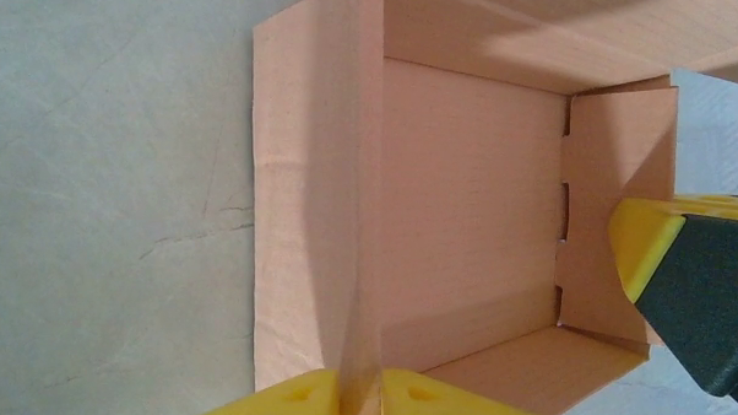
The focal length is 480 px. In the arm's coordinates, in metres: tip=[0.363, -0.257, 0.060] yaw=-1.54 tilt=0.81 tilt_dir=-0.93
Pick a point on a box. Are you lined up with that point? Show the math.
Box: at (450, 147)
Spot straight below the gripper: (358, 393)
Offset right in the image ≈ 0.070 m
Offset up in the image ≈ 0.055 m
Image right, in the arm's axes = (cos(yaw), sin(yaw)) = (cos(-1.54), sin(-1.54)) = (0.031, -1.000)
Image up, in the arm's axes = (-sin(yaw), cos(yaw)) = (1.000, 0.031)
Move = offset right × image right + offset up × image up = 0.070 × (0.031, -1.000) + 0.055 × (1.000, 0.031) = (0.057, -0.068) m
Goal = tip + move = (0.363, -0.257) + (0.057, -0.068) = (0.420, -0.325) m
Length of the move = √(0.057² + (-0.068)²) = 0.089 m
Lined up (within 0.02 m)? 0.089 ≥ 0.02, so no
